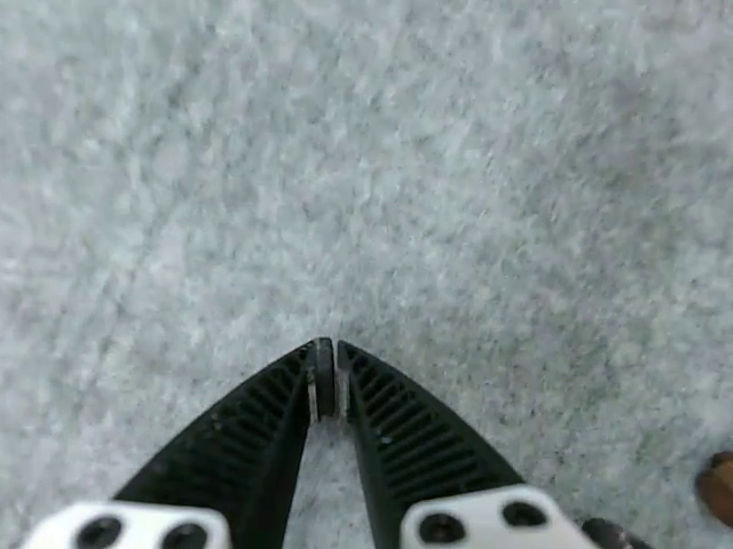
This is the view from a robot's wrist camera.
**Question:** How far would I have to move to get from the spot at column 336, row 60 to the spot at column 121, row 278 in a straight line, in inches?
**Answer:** ~2.9 in

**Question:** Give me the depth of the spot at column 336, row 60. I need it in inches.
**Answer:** ~4.9 in

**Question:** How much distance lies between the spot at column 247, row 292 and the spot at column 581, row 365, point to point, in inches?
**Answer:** ~3.4 in

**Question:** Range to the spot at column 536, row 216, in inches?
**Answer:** ~5.1 in

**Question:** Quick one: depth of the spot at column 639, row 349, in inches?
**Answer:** ~5.2 in

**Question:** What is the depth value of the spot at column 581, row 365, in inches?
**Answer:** ~5.2 in

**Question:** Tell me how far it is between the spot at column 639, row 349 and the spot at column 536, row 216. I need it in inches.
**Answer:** ~1.7 in

